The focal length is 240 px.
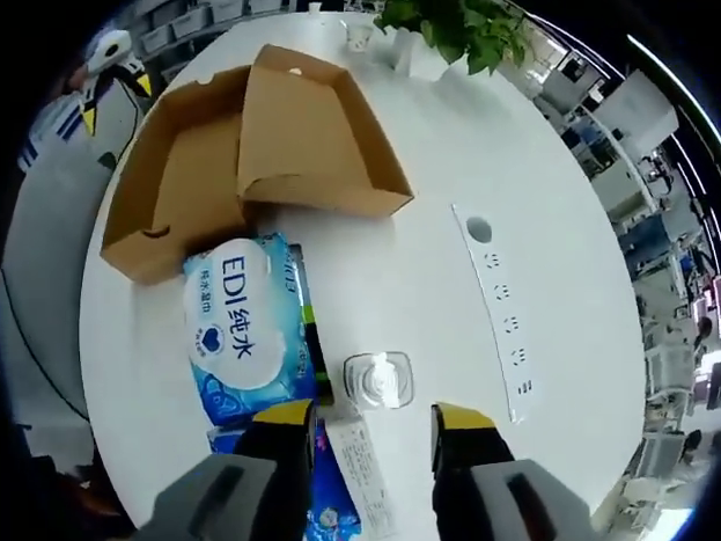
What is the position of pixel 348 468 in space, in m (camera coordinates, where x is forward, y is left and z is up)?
(0.127, 0.010, -0.135)

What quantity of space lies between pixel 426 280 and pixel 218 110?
16.55 inches

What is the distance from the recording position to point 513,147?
1.307 feet

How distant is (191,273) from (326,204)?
12.5 cm

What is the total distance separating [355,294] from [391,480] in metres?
0.194

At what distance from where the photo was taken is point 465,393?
216 mm

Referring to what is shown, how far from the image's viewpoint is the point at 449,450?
0.212 ft

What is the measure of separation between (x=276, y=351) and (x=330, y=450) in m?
0.081

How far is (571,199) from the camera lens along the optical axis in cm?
39.0

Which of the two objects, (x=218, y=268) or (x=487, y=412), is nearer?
(x=218, y=268)

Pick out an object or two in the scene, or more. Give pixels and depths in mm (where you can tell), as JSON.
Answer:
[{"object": "white table", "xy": [432, 141], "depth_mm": 343}, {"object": "clear plastic cup", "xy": [377, 379]}, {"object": "open shoe box", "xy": [241, 153], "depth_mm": 169}]

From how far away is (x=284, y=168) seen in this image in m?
0.198

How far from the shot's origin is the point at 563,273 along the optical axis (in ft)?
0.984

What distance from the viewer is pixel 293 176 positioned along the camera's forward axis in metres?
0.149

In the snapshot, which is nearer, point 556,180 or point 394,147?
point 394,147

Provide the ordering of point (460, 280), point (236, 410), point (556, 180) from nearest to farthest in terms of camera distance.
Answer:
point (236, 410) < point (460, 280) < point (556, 180)

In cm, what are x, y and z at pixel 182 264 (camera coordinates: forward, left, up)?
(19.9, 18.0, 1.0)

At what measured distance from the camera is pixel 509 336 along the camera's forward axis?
9.70 inches
